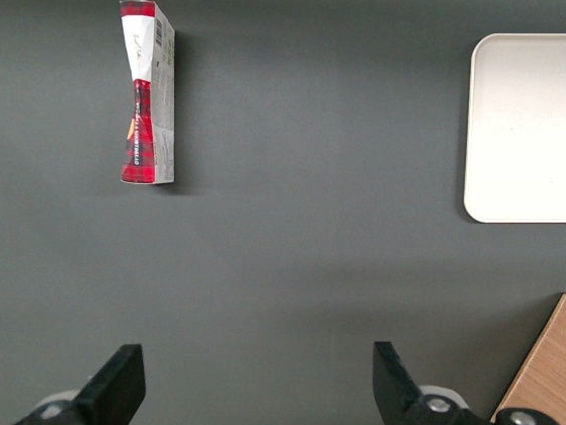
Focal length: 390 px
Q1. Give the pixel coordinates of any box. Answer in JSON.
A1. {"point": [146, 91]}

